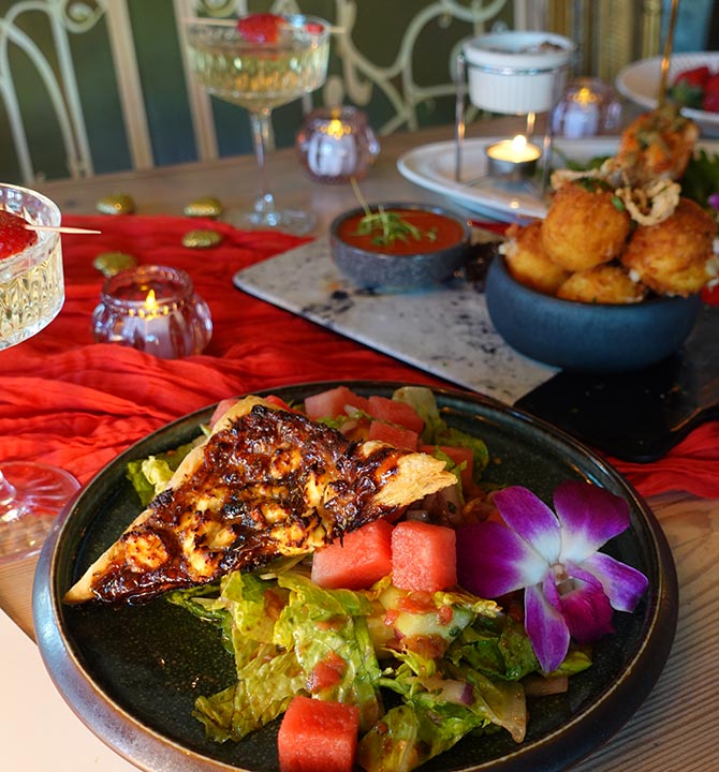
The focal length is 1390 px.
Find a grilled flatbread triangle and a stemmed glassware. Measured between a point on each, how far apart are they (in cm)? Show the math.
Grilled flatbread triangle: pixel (254, 502), depth ≈ 61.3 cm
Stemmed glassware: pixel (261, 87), depth ≈ 94.6 cm
Gap in the image plane ≈ 25.5 cm
Depth gap = 94.6 - 61.3 = 33.3 cm
Straight-line distance = sqrt(gap in the image plane^2 + depth gap^2) = sqrt(25.5^2 + 33.3^2) = 41.9 cm
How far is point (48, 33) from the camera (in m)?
1.206
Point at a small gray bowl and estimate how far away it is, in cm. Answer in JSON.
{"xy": [586, 326], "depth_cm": 74.4}
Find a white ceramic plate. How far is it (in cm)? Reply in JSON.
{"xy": [485, 187], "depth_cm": 100.3}
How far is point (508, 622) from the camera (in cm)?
59.9
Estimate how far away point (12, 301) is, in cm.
65.4
